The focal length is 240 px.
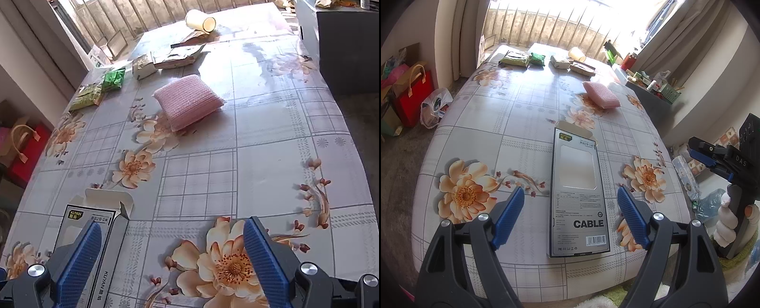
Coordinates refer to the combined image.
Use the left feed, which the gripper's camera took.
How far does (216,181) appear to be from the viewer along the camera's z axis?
0.285 meters

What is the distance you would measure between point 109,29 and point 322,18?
83.64 inches

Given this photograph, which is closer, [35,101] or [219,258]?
[219,258]

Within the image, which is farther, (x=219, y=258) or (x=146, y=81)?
(x=146, y=81)

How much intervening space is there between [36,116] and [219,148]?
1259 millimetres

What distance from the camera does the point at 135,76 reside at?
0.511 metres

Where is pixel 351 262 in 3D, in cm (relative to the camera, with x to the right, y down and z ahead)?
(15.9, 10.1, 17.0)

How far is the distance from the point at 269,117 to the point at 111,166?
0.255m

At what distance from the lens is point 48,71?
3.789 ft

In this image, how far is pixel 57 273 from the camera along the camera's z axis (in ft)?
0.231

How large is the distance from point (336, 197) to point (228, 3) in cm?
215.0

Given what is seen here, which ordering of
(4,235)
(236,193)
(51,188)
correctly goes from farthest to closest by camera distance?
1. (4,235)
2. (51,188)
3. (236,193)

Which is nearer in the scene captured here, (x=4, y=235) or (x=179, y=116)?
(x=179, y=116)

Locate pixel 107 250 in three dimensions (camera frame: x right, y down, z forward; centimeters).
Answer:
(-9.5, 11.2, 24.9)

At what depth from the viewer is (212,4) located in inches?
72.91

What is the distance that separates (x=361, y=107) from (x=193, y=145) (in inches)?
36.35

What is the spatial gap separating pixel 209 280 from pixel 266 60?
0.382 m

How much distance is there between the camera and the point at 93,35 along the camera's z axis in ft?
7.141

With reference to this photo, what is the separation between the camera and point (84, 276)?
84mm

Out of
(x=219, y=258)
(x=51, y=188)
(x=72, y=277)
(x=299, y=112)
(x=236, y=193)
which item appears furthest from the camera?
(x=51, y=188)

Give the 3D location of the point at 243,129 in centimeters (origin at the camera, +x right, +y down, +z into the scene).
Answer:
(7.6, -3.5, 32.3)

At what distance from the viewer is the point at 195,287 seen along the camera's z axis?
21.2 centimetres

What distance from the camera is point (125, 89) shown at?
51.8cm
